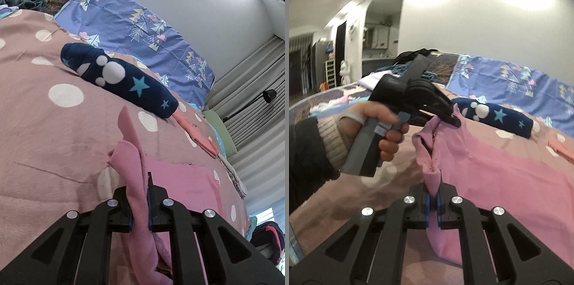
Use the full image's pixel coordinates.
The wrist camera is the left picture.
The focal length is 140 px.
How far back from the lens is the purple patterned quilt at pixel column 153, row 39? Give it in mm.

~764 mm

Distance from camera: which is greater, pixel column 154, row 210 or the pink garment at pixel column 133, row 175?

the pink garment at pixel column 133, row 175

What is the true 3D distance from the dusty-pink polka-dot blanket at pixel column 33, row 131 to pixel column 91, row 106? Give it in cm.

~11.8 cm

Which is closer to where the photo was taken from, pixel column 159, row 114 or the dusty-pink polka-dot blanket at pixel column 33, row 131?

the dusty-pink polka-dot blanket at pixel column 33, row 131

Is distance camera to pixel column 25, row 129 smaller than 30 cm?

yes

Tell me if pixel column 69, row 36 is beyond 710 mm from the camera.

no

